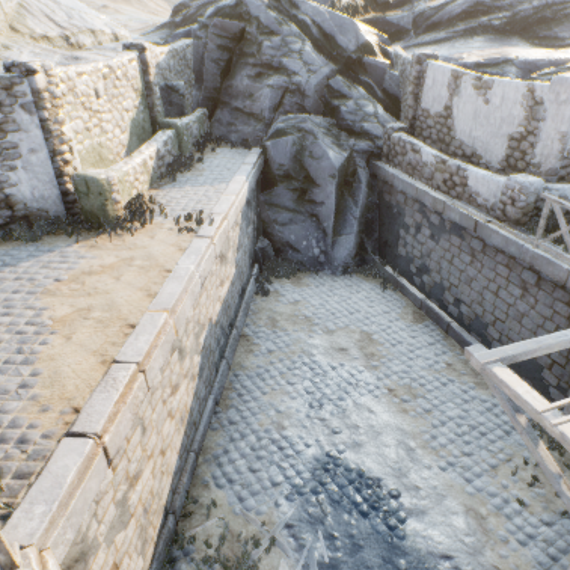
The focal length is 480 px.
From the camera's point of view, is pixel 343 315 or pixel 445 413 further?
pixel 343 315

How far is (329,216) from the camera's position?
16955 millimetres

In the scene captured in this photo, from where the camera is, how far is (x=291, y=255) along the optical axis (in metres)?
17.2

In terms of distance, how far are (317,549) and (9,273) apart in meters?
7.67

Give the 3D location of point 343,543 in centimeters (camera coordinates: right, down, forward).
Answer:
(102, 451, 781)

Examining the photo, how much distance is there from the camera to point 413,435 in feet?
32.9

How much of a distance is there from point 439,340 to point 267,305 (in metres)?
5.34

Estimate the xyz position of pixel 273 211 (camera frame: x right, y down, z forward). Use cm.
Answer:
(-27, -239, 1718)

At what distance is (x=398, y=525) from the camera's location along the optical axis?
806cm

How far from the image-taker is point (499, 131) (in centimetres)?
1302

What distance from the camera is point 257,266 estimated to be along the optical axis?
16.9 m

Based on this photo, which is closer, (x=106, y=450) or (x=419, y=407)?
(x=106, y=450)

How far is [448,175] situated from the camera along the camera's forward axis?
13.9 metres

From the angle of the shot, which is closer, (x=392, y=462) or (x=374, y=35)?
(x=392, y=462)

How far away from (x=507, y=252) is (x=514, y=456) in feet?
16.4

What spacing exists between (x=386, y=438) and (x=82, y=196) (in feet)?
27.9

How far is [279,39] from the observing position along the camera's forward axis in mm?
18276

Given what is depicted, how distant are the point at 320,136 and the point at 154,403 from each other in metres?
12.0

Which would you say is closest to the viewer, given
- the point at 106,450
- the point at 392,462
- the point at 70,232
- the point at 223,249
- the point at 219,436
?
the point at 106,450

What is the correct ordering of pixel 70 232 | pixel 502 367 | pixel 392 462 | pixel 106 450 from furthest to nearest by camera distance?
pixel 70 232 → pixel 392 462 → pixel 502 367 → pixel 106 450

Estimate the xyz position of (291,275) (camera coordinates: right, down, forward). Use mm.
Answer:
(329, -252, 16994)

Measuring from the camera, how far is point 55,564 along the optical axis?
4.50 metres

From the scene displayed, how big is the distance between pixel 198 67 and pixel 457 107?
36.8 feet
